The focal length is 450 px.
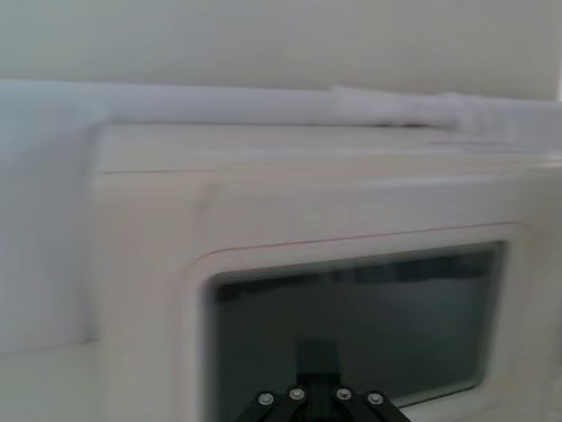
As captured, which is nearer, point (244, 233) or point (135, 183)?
point (135, 183)

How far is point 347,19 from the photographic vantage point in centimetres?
67.0

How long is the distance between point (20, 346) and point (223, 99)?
1.153 ft

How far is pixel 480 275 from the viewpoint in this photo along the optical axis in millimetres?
325

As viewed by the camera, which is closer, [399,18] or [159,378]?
[159,378]

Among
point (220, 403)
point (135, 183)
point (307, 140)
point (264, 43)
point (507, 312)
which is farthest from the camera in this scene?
point (264, 43)

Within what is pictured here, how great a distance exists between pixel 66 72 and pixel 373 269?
0.45 metres

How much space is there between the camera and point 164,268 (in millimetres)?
231

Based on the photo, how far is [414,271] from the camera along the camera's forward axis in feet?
0.99

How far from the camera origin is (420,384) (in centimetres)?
33.9

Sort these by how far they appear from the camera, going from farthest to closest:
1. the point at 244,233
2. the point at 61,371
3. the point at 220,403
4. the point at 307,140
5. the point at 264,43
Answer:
the point at 264,43 → the point at 61,371 → the point at 307,140 → the point at 220,403 → the point at 244,233

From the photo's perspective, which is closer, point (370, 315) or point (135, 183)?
point (135, 183)

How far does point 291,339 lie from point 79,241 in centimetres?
30.8

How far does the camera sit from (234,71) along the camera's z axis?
23.97 inches

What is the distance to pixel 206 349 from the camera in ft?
0.85

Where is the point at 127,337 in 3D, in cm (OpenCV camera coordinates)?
(-8.0, 6.6, 23.7)

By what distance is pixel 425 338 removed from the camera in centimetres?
33.1

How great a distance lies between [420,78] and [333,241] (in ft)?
1.93

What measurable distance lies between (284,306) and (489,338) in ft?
0.60

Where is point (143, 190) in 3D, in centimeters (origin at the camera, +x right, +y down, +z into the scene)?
(-6.6, -1.0, 21.6)

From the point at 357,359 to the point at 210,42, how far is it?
453 mm

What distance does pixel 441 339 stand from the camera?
33.7 centimetres

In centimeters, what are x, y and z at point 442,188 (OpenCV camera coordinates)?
(10.3, -1.4, 28.3)
